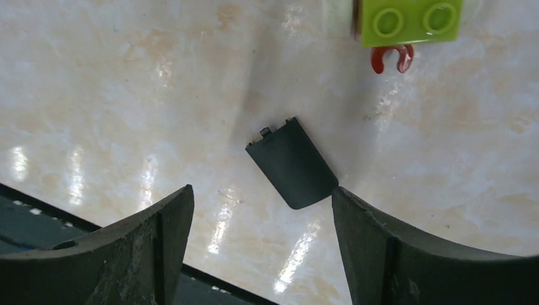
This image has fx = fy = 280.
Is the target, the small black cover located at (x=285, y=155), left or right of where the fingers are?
Right.
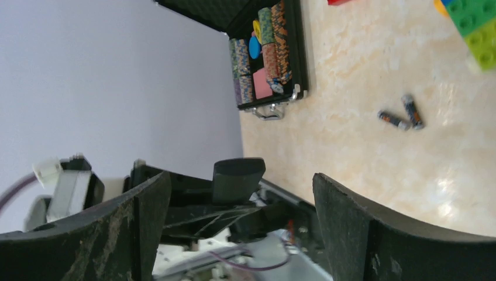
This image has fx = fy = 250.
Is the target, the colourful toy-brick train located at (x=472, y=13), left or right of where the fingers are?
Right.
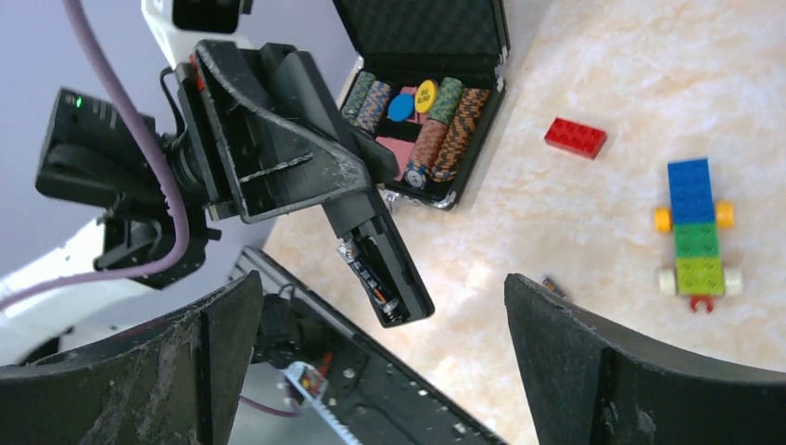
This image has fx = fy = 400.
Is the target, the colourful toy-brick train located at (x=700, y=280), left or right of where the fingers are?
Right.
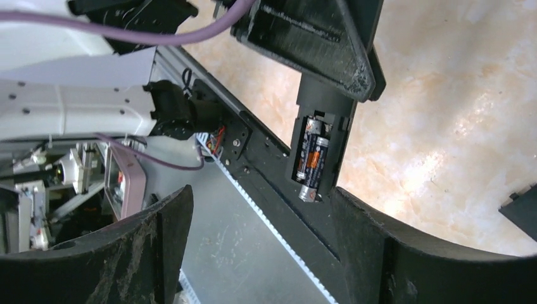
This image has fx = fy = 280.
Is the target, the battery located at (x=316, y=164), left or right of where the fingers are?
Right.
